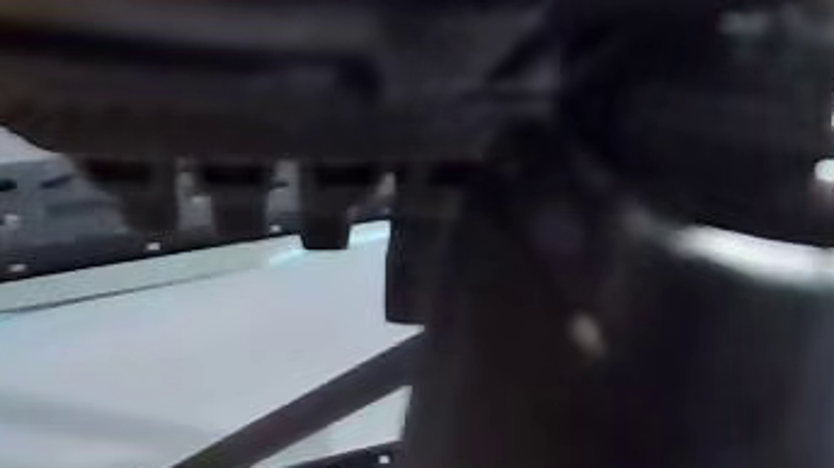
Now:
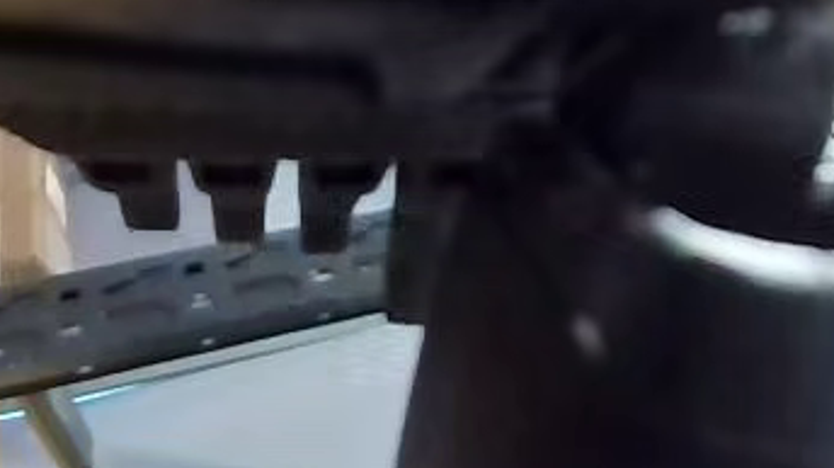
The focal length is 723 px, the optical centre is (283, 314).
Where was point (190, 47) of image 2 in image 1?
on the gripper
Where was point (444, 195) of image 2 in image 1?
on the gripper
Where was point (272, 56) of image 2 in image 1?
on the gripper
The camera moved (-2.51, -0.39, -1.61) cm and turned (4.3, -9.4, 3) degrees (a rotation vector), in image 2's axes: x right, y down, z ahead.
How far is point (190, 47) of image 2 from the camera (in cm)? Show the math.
Same point in image 1: it moves with the camera, so can't triangulate
Depth ≈ 4.8 cm
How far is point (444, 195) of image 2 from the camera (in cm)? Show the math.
Same point in image 1: it moves with the camera, so can't triangulate
Depth ≈ 7.9 cm
